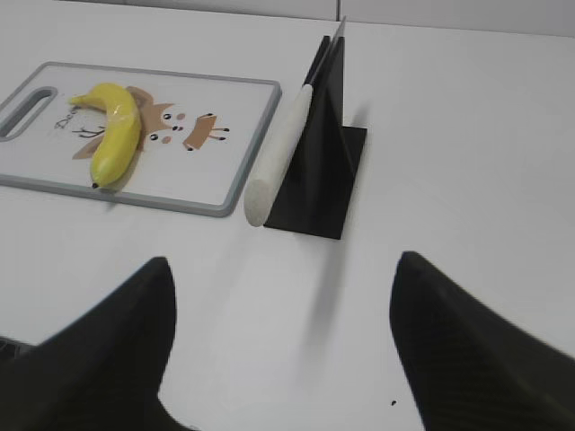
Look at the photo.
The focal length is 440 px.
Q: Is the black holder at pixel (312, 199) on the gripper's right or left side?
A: Right
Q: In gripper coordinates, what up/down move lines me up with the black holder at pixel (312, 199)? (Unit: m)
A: Down 0.093 m
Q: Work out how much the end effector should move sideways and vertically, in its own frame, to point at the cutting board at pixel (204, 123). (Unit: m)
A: Left 0.088 m; down 0.063 m
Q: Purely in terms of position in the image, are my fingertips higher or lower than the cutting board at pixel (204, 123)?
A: Lower
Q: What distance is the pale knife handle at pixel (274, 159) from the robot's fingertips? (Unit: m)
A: 0.167 m
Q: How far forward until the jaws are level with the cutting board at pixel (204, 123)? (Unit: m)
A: 0.420 m
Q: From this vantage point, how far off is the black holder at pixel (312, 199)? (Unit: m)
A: 0.400 m
